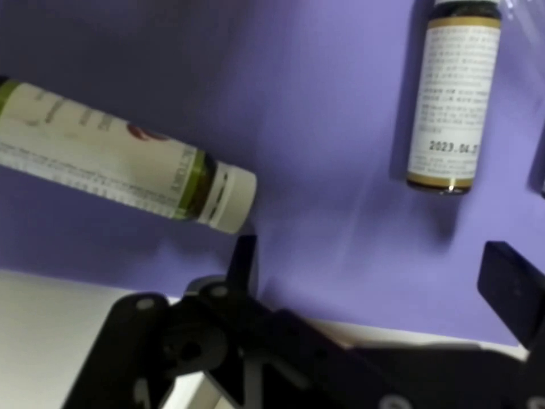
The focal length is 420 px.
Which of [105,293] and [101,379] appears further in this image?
[105,293]

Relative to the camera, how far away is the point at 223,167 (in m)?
0.135

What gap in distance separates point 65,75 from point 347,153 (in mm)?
99

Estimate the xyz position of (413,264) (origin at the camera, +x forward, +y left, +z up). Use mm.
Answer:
(179, -62, -26)

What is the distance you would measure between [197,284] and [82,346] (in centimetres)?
4.9

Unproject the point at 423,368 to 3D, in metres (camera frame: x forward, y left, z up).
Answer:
(0.088, -0.032, -0.035)

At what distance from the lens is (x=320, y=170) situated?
159 millimetres

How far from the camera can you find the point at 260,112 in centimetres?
14.9

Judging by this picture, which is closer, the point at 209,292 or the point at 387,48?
the point at 209,292

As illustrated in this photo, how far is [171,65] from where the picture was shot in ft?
0.457

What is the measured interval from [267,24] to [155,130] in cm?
5.3

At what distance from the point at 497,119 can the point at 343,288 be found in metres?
0.096

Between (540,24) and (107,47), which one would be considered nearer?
(107,47)

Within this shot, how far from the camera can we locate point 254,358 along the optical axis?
0.093 m

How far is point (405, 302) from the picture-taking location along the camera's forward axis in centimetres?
18.4

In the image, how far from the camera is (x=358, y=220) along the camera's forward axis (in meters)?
0.168

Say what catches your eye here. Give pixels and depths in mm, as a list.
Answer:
- green-banded bottle [93,151]: 119 mm
- gold-banded bottle [456,103]: 140 mm

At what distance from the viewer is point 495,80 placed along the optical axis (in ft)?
0.541
